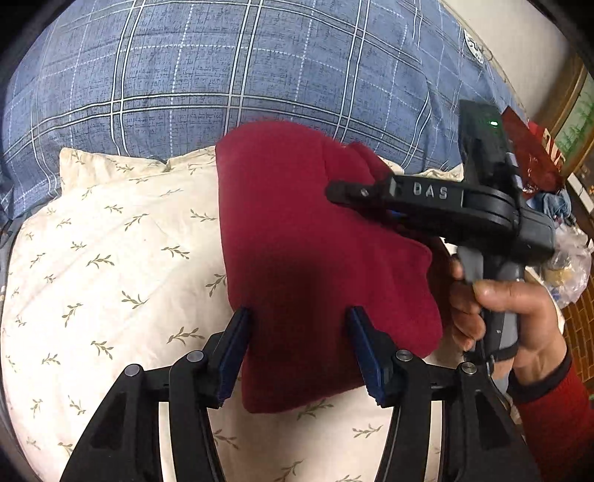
1. For this image, determine the depth of point (306,256). (Unit: cm) Tell me briefly.
Its depth is about 13.1 cm.
2. For this image, determine the depth of point (205,100). (Unit: cm) Tell me briefly.
Roughly 21.2 cm.
3. Let me know how far beyond point (336,308) point (216,188) sits along the viewing direction. (Unit: cm) Tell me briefly.
Just about 10.8 cm.
4. For this image, determine the depth of point (384,435). (Unit: cm) Tell me briefly.
It's roughly 12.5 cm from the lens.
5. Is point (377,344) farther from the camera than point (183,287)? (Y/N)
N
6. What distance separates point (205,100) from point (377,344) in cm? Tell me briefly.
About 29.1 cm, straight-line.
